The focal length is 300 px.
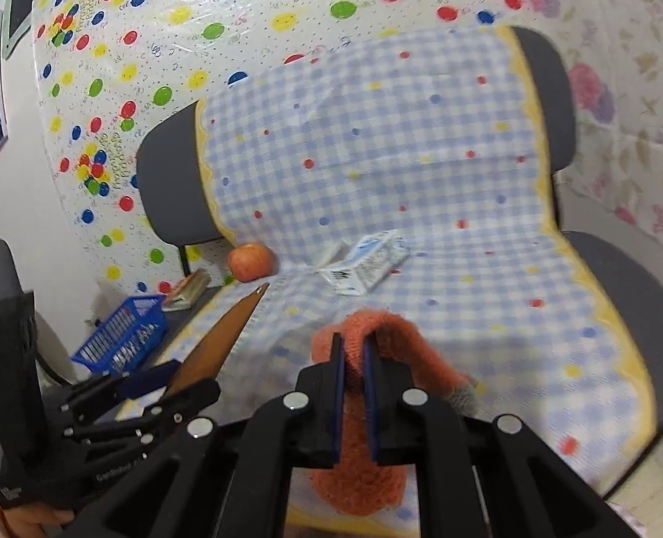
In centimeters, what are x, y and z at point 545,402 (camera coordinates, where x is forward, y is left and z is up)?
(17.9, -16.6, -10.6)

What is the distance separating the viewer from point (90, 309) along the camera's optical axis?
827 millimetres

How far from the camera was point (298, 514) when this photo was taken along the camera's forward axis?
219 mm

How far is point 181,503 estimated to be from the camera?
4.1cm

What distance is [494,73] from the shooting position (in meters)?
0.342

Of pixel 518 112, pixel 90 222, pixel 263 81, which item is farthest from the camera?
pixel 90 222

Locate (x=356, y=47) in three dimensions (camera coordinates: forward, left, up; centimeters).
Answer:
(39.8, -3.5, 36.1)

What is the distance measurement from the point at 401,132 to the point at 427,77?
10.2 cm

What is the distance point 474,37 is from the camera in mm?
338

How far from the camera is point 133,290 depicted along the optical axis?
0.784 meters

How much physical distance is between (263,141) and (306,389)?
17.90 inches

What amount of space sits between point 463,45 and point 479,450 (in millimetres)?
517

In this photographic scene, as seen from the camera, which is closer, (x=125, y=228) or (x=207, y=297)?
(x=207, y=297)

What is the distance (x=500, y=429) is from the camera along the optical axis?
0.058 metres

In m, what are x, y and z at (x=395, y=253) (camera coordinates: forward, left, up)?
(0.398, -0.085, 0.020)

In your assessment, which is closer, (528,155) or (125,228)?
(528,155)

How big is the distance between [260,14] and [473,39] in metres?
0.417

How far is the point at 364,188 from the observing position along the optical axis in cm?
46.2

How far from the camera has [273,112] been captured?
438 millimetres

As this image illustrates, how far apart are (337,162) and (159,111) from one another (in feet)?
1.491

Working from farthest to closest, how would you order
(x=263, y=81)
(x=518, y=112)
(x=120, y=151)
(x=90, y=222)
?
(x=90, y=222), (x=120, y=151), (x=263, y=81), (x=518, y=112)

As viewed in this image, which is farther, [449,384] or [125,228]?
[125,228]

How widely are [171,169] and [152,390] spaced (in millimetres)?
475
